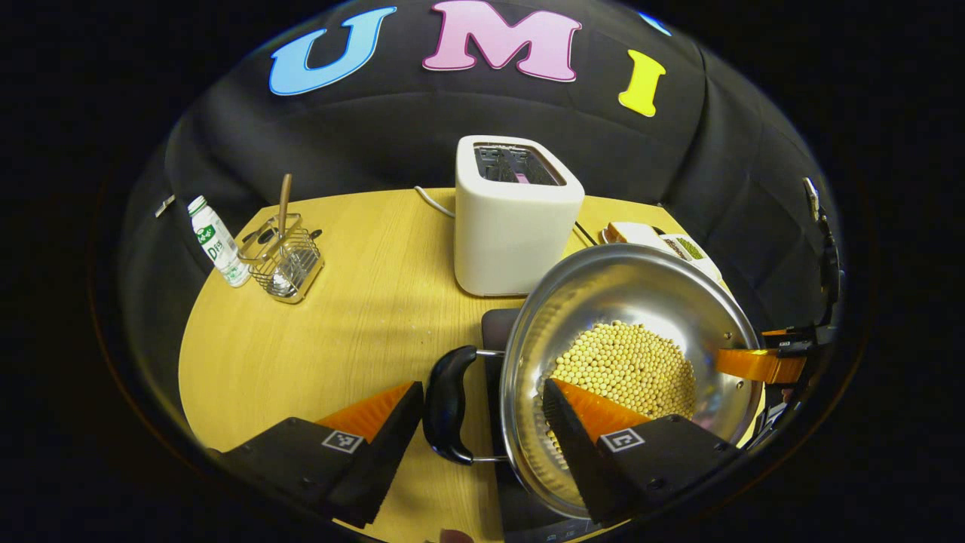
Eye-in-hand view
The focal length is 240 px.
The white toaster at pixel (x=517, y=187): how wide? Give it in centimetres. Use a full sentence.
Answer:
To grasp the white toaster at pixel (x=517, y=187), the gripper must open about 11.4 centimetres.
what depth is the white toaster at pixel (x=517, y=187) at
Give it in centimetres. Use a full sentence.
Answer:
Looking through the camera, the white toaster at pixel (x=517, y=187) is about 19.3 centimetres away.
